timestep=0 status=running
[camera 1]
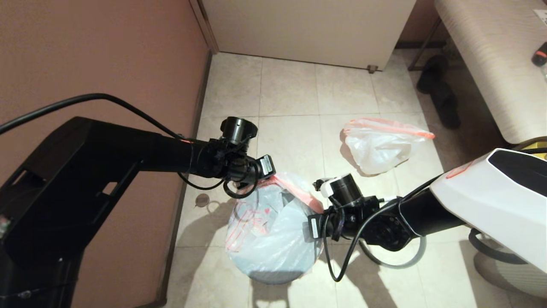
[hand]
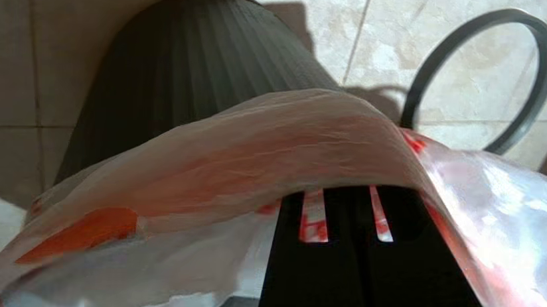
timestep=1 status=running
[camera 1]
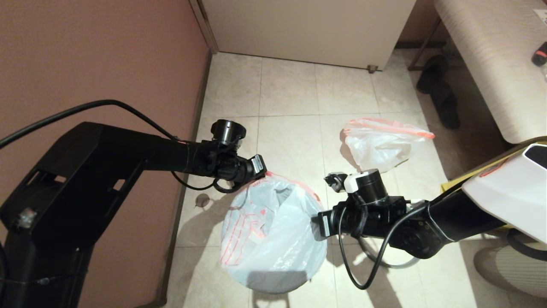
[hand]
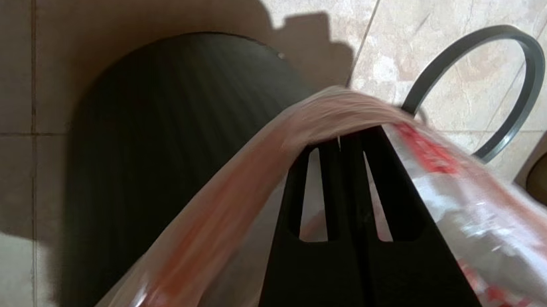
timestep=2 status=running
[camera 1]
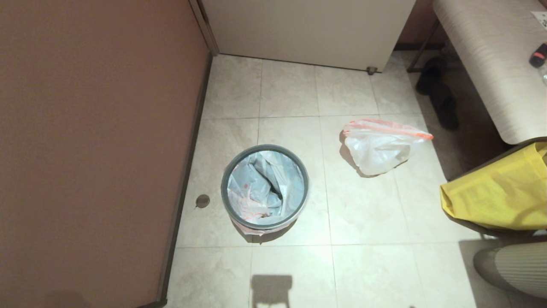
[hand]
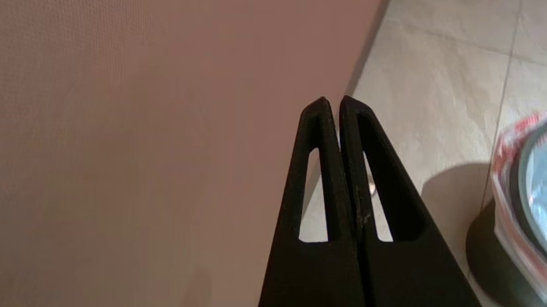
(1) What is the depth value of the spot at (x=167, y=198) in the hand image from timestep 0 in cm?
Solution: approx. 11.9 cm
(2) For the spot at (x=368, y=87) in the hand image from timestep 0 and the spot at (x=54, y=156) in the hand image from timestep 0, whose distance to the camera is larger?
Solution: the spot at (x=368, y=87) in the hand image from timestep 0
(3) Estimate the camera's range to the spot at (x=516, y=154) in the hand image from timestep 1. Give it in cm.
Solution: approx. 73.9 cm
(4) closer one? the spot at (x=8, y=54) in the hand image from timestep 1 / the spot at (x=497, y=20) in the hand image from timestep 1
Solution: the spot at (x=8, y=54) in the hand image from timestep 1
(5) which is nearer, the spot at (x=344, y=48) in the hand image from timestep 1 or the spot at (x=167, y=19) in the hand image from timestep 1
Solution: the spot at (x=167, y=19) in the hand image from timestep 1
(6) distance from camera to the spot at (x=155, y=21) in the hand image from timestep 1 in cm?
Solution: approx. 35.7 cm
